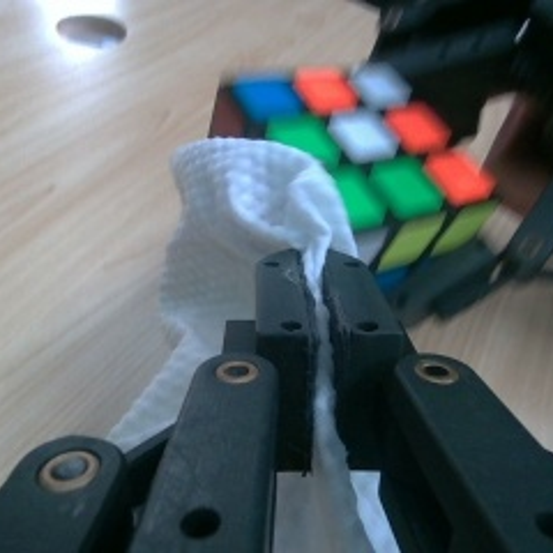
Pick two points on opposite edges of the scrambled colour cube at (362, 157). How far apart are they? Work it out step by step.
Real size ≈ 6.8 cm
Endpoints: (270, 74), (461, 245)
Apparent size = √((461 − 270)² + (245 − 74)²) = 256 px
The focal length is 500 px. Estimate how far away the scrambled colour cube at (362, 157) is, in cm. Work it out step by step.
Distance from the camera = focal length × real size / apparent size = 500 × 6.8 / 256 = 13.3 cm
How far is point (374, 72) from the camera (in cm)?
14.6
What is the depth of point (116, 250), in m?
0.24
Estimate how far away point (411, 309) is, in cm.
13.5
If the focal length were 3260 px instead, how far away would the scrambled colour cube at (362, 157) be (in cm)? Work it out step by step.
Distance from the camera = focal length × real size / apparent size = 3260 × 6.8 / 256 = 86.6 cm
